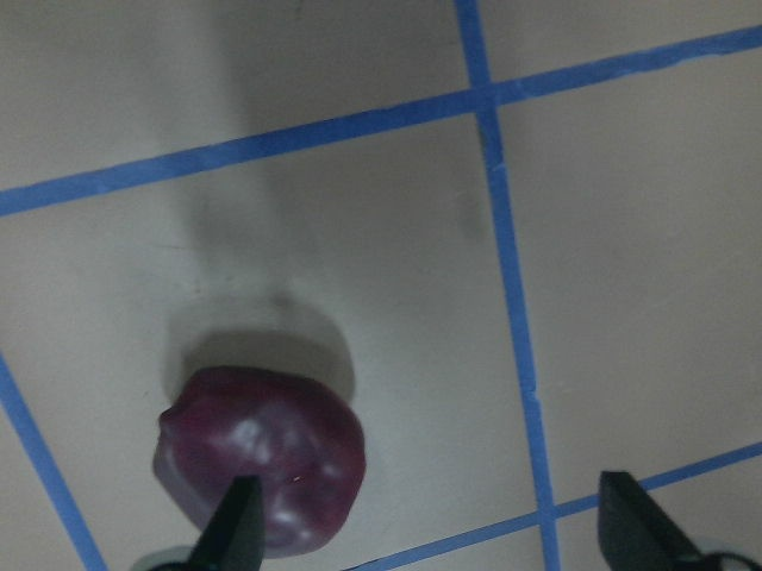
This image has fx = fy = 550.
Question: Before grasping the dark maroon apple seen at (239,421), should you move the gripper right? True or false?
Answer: false

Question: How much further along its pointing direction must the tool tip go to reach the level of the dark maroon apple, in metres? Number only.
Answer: 0.067

